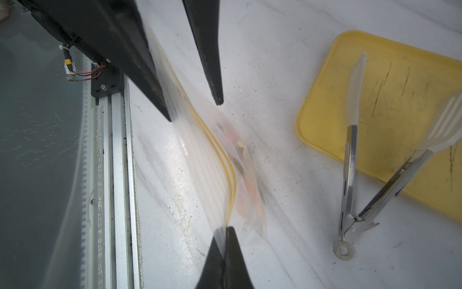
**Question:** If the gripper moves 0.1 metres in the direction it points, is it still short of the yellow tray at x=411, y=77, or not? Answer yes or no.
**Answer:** yes

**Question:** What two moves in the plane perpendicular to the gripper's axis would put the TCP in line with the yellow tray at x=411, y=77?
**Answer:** To line the gripper up with the yellow tray at x=411, y=77 in its own frame, it should move 30.5 centimetres right and 6.1 centimetres up.

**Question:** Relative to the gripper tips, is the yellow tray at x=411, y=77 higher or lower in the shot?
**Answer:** The yellow tray at x=411, y=77 is higher in the shot.

